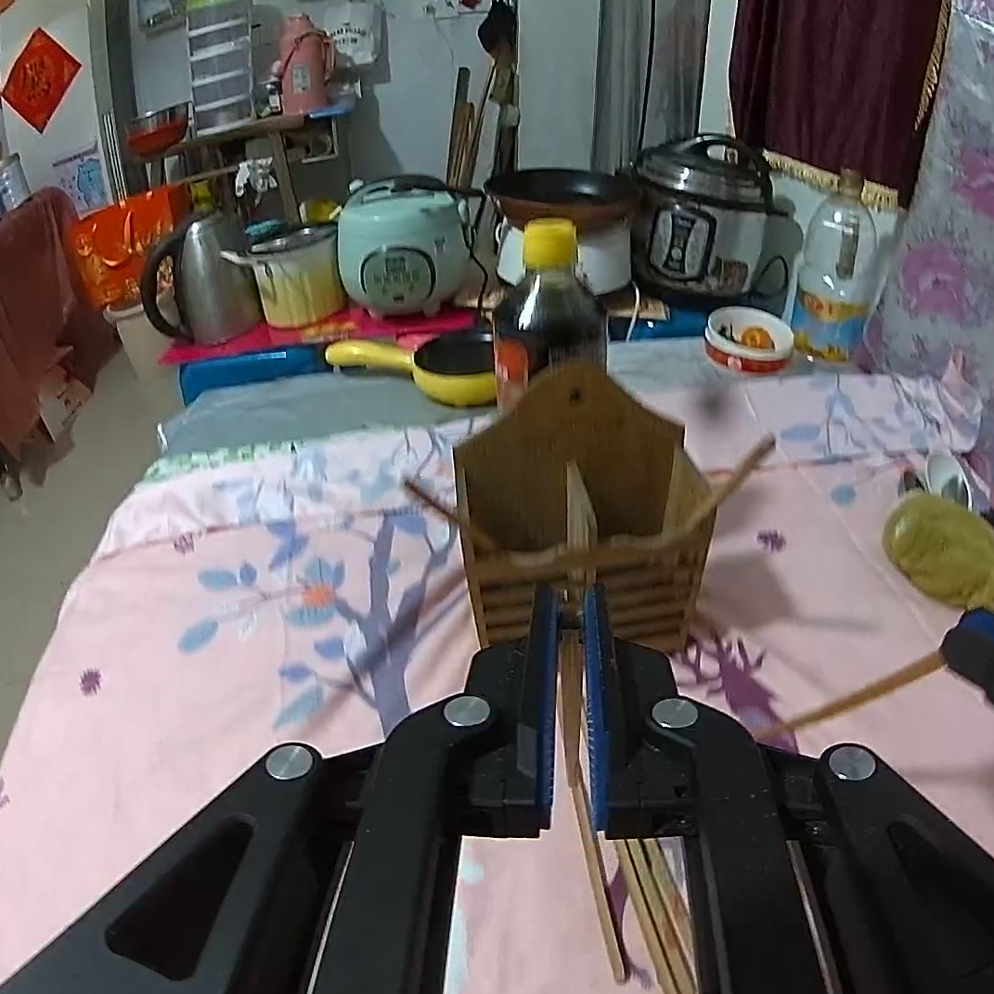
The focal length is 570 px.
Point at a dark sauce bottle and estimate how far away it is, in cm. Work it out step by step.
Position in the image: (549, 321)
Edge pixels: (495, 317), (601, 309)
Apparent size = sqrt((601 - 495)**2 + (317 - 309)**2) = 106 px
True size ~ 6.6 cm
Distance from the camera = focal length * true size / apparent size = 570 * 6.6 / 106 = 35.5 cm
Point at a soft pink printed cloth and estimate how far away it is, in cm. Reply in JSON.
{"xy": [251, 606], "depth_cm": 40.3}
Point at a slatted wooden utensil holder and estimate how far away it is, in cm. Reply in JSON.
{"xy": [549, 468], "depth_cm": 35.1}
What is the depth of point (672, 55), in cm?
176.0
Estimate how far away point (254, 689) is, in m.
0.339
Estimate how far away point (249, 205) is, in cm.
158.2
